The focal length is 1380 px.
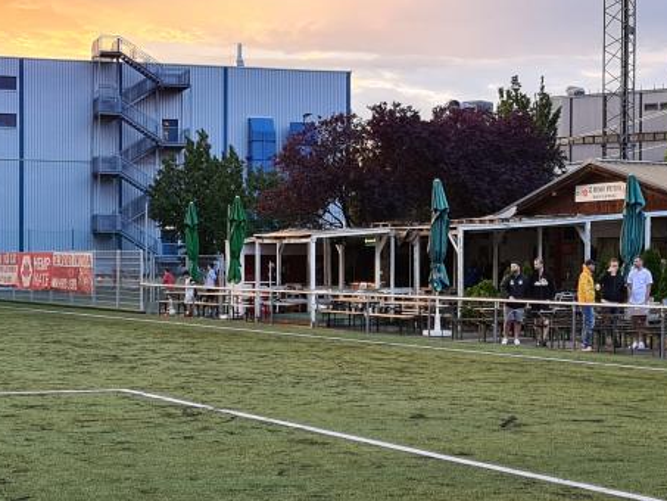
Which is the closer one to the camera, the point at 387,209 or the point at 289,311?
the point at 289,311

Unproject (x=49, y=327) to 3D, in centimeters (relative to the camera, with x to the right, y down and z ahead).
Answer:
(-625, 170, 3033)

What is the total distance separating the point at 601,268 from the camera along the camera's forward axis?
3290 cm

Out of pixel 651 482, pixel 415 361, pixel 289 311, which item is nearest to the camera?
pixel 651 482

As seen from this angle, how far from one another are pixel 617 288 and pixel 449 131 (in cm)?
2537

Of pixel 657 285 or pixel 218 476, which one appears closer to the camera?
pixel 218 476

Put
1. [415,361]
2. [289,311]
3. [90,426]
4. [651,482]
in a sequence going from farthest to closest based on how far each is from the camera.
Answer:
[289,311] > [415,361] > [90,426] > [651,482]

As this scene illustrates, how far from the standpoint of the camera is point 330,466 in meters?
10.1

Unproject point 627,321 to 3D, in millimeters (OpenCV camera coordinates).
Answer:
(4758, 1154, 22333)

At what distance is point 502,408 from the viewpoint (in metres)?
14.1

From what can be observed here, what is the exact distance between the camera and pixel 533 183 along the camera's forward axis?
164ft

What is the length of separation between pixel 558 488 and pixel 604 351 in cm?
1407

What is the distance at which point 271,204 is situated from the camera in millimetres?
52643

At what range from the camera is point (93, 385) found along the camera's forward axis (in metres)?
16.7

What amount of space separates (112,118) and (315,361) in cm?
5199

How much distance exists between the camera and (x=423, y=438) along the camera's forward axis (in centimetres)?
1169

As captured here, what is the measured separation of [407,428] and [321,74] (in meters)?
64.5

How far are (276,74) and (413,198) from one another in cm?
2686

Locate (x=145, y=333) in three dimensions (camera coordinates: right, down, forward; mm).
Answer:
(-3863, 1705, 28294)

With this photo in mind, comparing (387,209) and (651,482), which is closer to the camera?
(651,482)

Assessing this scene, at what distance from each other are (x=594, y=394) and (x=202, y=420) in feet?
16.8

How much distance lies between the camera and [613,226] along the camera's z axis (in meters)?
35.4

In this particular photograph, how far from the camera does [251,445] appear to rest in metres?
11.2
